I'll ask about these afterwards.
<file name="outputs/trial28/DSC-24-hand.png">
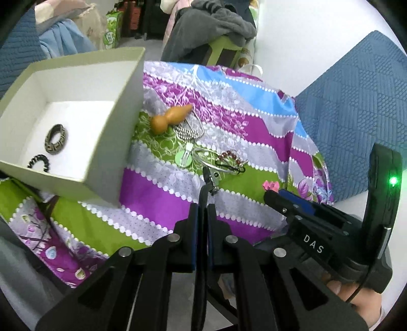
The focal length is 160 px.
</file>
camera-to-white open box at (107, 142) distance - 0.107 metres
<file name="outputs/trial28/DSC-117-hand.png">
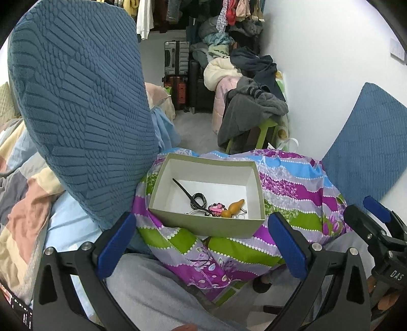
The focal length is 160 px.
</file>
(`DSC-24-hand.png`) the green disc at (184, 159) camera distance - 0.216 metres
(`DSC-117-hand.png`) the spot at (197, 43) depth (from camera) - 1.401 metres
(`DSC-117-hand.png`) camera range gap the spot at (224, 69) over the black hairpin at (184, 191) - 0.648 metres
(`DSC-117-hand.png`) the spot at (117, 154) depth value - 0.270 metres
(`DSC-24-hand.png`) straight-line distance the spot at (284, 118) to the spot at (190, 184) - 0.278 metres
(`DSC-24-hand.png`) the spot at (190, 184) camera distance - 0.210 metres
